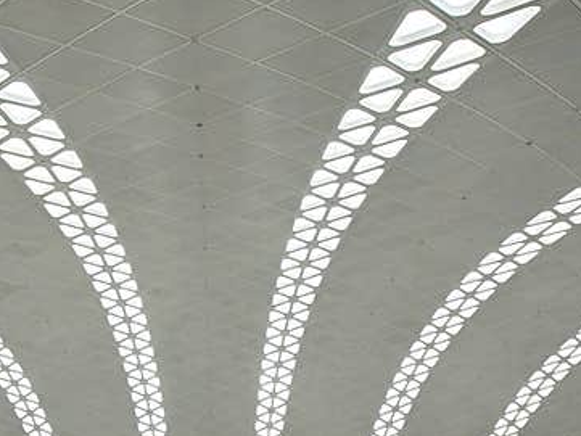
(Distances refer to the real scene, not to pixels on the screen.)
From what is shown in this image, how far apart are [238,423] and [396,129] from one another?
25.3 meters

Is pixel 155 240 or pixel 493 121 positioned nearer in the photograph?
pixel 493 121

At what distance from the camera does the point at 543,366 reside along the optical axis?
3776 centimetres

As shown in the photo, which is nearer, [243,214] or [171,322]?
[243,214]

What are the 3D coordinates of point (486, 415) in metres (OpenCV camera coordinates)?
(11.86, 12.24, 41.42)

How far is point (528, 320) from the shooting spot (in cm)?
3315

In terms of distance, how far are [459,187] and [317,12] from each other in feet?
32.0

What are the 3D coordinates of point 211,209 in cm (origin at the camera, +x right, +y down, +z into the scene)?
(-279, -20, 2329)

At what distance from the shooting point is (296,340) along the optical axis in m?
32.8

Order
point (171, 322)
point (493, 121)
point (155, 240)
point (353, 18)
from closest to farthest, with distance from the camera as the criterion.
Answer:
point (353, 18)
point (493, 121)
point (155, 240)
point (171, 322)

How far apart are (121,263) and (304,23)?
1373 centimetres

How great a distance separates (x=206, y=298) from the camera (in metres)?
28.9

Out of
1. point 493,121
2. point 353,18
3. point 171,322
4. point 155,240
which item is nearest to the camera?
point 353,18

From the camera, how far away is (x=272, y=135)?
19989mm

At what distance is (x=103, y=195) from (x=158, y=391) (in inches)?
704

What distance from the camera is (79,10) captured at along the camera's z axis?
14975mm

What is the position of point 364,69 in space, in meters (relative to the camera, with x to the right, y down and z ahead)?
(1.68, -3.48, 17.76)

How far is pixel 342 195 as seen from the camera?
76.7ft

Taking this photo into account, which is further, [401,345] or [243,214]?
[401,345]

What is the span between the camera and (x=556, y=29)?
56.1 feet

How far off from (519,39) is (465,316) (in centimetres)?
1777

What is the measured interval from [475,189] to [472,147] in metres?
2.40

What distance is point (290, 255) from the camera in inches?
1043
